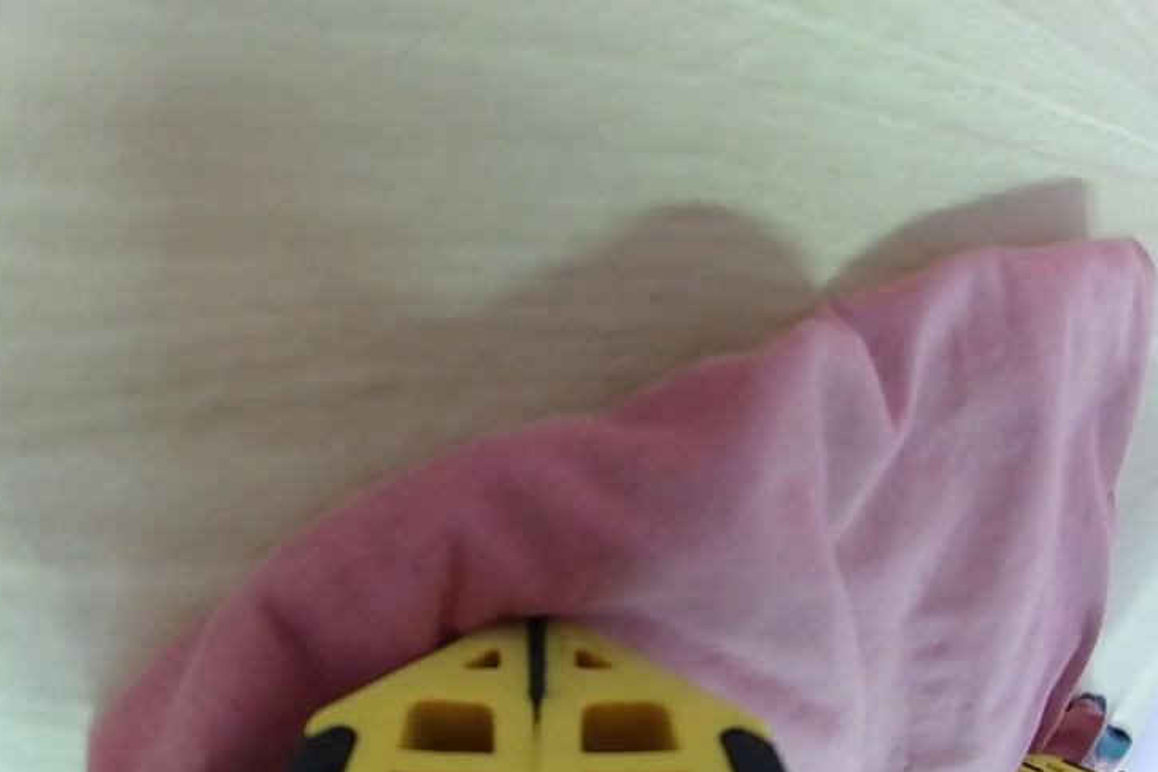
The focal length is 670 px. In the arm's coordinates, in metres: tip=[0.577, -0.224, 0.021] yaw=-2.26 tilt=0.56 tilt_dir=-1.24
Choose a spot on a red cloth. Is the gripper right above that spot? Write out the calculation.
Red cloth: pixel (847, 524)
Going straight down, the gripper lands at: (532, 628)
Offset right in the picture ≈ 0.059 m
Offset up in the picture ≈ 0.010 m
Picture right, in the arm's axes = (cos(yaw), sin(yaw)) = (cos(-2.26), sin(-2.26)) = (-0.636, -0.772)
Picture up, in the arm's axes = (-sin(yaw), cos(yaw)) = (0.772, -0.636)
Move = offset right × picture right + offset up × picture up = 0.059 × (-0.636, -0.772) + 0.010 × (0.772, -0.636) = (-0.030, -0.052) m
Target = tip + move = (0.577, -0.224) + (-0.030, -0.052) = (0.547, -0.276) m
Length of the move = √((-0.030)² + (-0.052)²) = 0.060 m
Lined up (within 0.02 m)? 0.060 ≥ 0.02, so no
